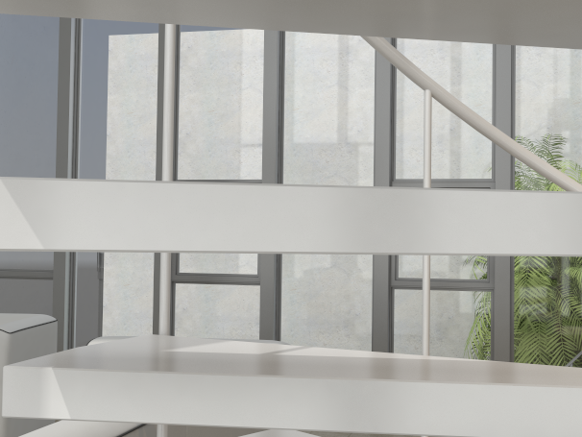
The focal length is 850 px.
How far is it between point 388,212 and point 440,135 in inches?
234

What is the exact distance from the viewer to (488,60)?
21.2ft

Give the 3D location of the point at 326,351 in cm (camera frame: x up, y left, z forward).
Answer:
(-18, -5, 117)

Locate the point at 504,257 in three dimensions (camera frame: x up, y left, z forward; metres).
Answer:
(-0.29, -1.59, 6.28)

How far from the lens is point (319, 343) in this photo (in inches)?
266

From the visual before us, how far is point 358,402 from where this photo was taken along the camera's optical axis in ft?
3.08

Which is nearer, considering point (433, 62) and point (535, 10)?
point (535, 10)

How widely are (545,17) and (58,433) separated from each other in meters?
1.56

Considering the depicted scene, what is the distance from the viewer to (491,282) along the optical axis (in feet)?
20.9

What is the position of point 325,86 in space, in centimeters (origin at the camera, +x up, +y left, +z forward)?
(105, -27, 681)

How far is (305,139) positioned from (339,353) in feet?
18.9

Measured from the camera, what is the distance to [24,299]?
747cm

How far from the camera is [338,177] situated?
6.76 metres

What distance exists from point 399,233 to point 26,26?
7403mm

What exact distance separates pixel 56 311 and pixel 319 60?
9.96 feet

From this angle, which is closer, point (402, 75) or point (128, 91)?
point (402, 75)

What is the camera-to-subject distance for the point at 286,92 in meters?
6.89

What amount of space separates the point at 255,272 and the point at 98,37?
2.45 metres

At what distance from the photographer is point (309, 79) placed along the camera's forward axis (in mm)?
6841

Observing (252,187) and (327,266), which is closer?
(252,187)

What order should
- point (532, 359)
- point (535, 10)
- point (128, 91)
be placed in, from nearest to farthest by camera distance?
1. point (535, 10)
2. point (532, 359)
3. point (128, 91)

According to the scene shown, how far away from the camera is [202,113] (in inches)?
279

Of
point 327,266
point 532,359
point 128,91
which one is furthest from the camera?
point 128,91
